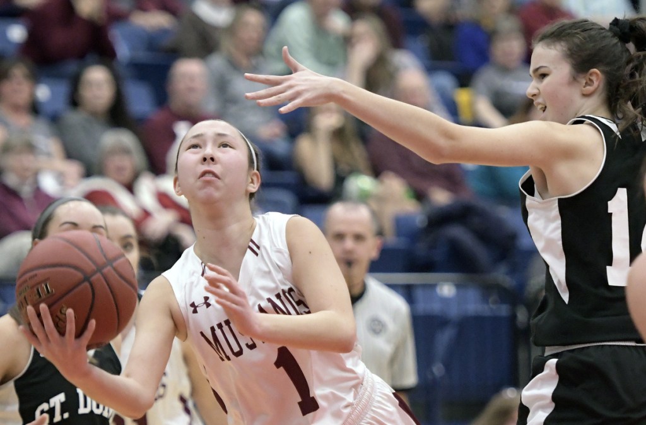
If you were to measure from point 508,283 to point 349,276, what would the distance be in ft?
13.1

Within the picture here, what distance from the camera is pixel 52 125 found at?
15.5 m

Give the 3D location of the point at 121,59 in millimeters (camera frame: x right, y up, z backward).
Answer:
(-2059, 1566, -17892)

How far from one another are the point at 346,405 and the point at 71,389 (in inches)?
50.7

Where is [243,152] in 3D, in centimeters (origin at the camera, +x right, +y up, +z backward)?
(-30, 23, -661)

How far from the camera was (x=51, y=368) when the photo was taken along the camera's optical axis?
704cm

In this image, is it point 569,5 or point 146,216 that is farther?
point 569,5

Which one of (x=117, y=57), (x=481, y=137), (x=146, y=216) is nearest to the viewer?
(x=481, y=137)

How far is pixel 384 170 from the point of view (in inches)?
678

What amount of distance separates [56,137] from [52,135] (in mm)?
49

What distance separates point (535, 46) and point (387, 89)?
12.1m

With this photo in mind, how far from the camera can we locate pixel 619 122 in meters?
6.20

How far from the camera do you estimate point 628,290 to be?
3959 mm

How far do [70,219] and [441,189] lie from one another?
33.2ft

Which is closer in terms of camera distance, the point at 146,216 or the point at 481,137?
the point at 481,137

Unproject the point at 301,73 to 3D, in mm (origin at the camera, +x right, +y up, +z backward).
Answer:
(-72, 460, -5809)

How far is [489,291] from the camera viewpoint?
47.5ft

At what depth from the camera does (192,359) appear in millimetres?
8961

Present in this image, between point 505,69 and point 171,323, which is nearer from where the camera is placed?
point 171,323

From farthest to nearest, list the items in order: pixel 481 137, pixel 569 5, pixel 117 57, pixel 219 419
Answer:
1. pixel 569 5
2. pixel 117 57
3. pixel 219 419
4. pixel 481 137

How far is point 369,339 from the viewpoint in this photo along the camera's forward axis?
11002mm

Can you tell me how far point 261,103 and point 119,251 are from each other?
856mm

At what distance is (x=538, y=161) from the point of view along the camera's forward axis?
5.85m
